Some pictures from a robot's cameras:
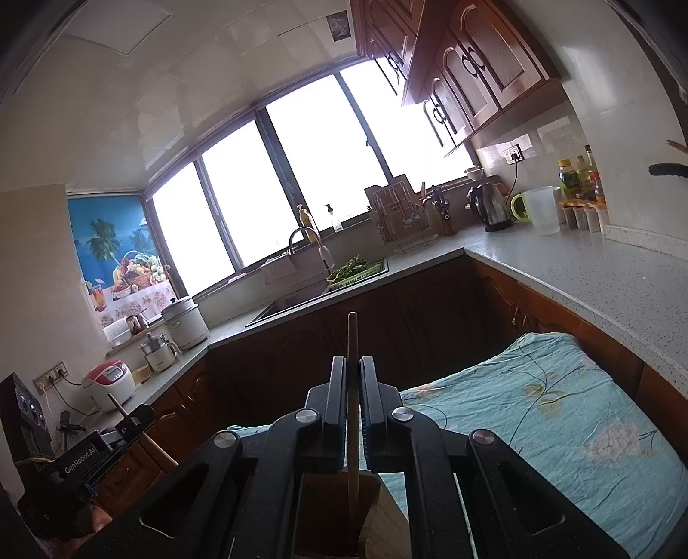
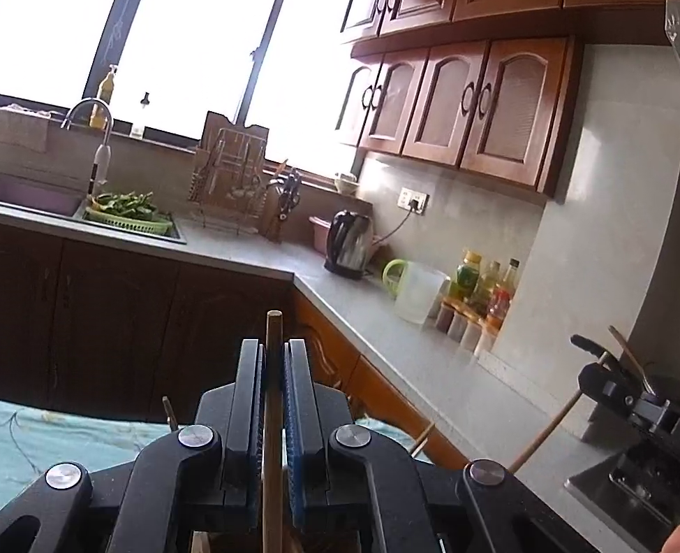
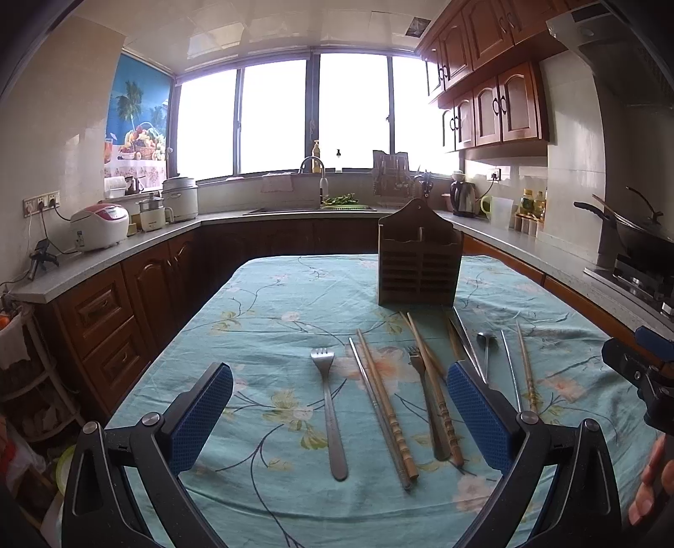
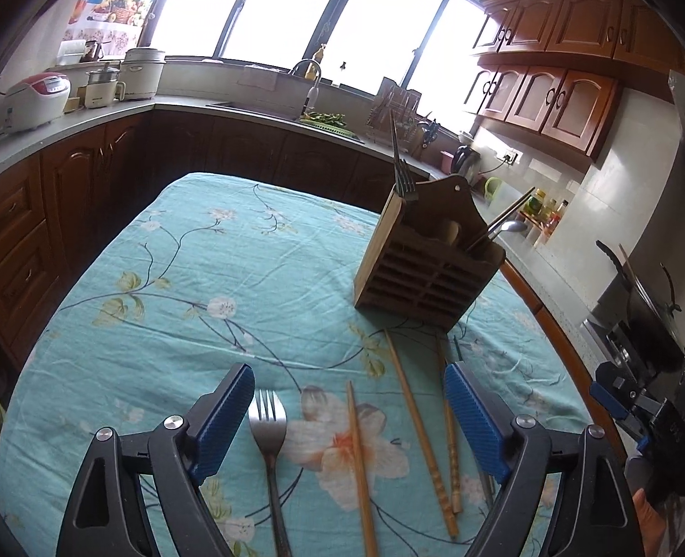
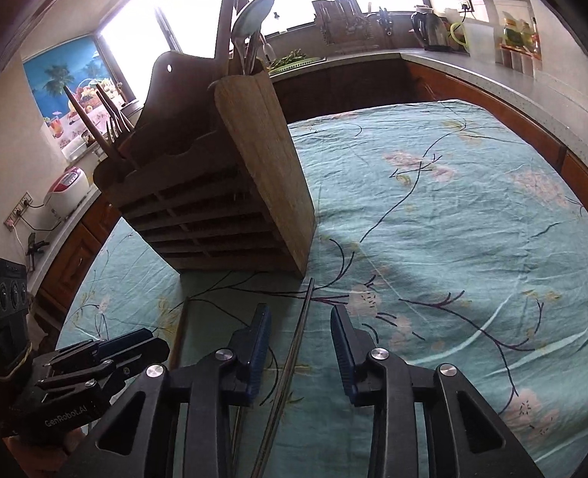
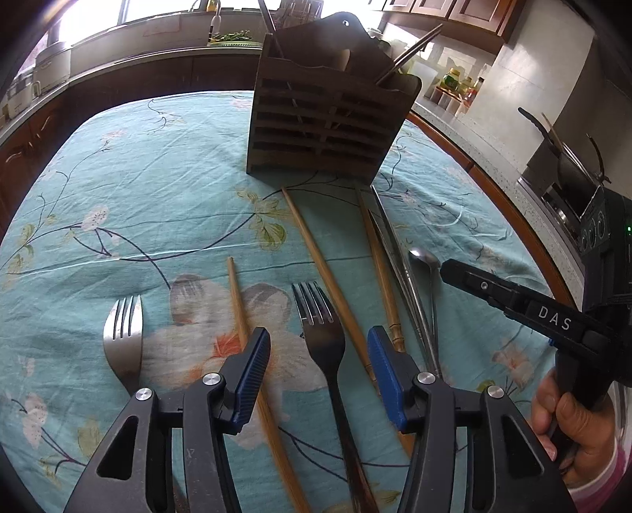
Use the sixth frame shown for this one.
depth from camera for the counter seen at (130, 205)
0.17 m
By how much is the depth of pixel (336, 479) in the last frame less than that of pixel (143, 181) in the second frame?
1.53 m
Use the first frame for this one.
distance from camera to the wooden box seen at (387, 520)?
0.13 m
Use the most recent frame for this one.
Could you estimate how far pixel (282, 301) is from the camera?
0.17 m
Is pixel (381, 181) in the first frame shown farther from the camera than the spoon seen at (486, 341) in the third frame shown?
yes
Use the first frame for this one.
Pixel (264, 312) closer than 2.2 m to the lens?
yes
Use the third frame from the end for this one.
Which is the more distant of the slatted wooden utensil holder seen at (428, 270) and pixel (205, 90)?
pixel (205, 90)
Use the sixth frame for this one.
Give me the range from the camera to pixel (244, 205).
0.21 m
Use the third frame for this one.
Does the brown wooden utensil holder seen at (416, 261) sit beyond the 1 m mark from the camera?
no
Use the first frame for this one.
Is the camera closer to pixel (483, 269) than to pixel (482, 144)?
yes
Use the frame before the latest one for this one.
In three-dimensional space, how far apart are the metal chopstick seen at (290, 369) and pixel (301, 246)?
0.08 m
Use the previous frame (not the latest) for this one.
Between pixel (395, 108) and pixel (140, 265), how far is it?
0.43 m
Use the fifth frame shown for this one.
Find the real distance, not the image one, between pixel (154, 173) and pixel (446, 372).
0.17 m
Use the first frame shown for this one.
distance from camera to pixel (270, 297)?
1.67 m
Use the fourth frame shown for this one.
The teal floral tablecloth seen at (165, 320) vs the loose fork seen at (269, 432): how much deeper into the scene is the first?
0.05 m
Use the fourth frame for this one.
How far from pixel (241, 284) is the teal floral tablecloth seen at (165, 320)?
0.10 m
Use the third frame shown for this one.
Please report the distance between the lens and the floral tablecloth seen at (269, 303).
0.49 m
